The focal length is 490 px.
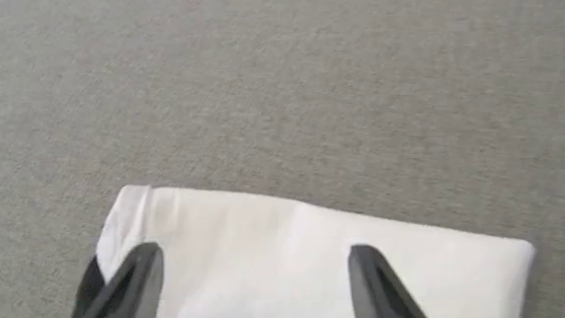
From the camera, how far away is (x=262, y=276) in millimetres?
235

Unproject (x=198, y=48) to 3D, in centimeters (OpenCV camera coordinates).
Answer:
(-5.8, -7.5, 33.7)

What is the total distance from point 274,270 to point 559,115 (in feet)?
0.567

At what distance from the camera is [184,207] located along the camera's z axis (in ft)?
0.847

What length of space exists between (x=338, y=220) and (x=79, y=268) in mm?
142

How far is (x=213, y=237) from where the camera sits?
24.8 centimetres

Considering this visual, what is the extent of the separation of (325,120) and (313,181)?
41 mm

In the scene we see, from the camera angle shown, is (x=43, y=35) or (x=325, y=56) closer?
(x=325, y=56)

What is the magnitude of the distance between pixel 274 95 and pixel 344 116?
0.046 m

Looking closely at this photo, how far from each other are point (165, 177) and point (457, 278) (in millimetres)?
162

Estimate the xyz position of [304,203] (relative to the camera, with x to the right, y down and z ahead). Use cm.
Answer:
(1.1, 2.3, 25.2)

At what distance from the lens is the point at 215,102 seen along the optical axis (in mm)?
304

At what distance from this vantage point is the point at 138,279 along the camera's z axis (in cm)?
9.4

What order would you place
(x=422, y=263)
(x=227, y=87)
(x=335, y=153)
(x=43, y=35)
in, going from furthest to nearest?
(x=43, y=35)
(x=227, y=87)
(x=335, y=153)
(x=422, y=263)

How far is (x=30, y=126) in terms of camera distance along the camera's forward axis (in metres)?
0.320

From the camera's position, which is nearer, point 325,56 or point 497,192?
point 497,192

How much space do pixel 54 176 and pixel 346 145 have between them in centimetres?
17.7

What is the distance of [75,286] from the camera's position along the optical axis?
0.825 feet

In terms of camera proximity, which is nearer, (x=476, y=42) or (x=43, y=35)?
(x=476, y=42)

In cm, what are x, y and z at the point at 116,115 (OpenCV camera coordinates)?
(-10.8, -2.8, 31.2)

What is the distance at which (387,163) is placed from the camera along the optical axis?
262 mm

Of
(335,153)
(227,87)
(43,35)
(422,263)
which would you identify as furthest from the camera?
(43,35)

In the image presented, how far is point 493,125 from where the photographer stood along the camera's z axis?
268 millimetres
